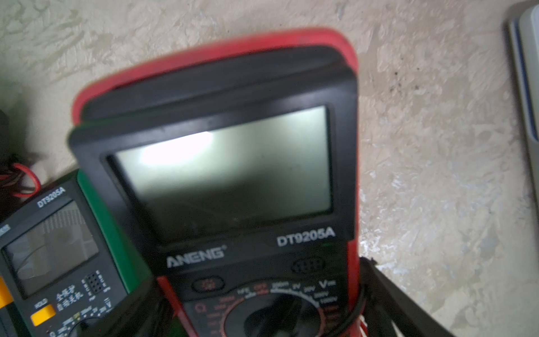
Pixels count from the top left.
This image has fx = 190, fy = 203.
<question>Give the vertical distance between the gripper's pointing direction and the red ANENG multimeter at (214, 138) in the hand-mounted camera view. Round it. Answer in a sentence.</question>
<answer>Looking through the wrist camera, the vertical separation between the gripper's forward line and the red ANENG multimeter at (214, 138) is 7 cm up.</answer>
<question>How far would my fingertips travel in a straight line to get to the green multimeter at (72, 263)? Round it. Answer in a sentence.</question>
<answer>The gap from the gripper tips to the green multimeter at (72, 263) is around 13 cm.</answer>
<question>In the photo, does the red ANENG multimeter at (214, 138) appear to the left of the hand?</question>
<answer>yep</answer>
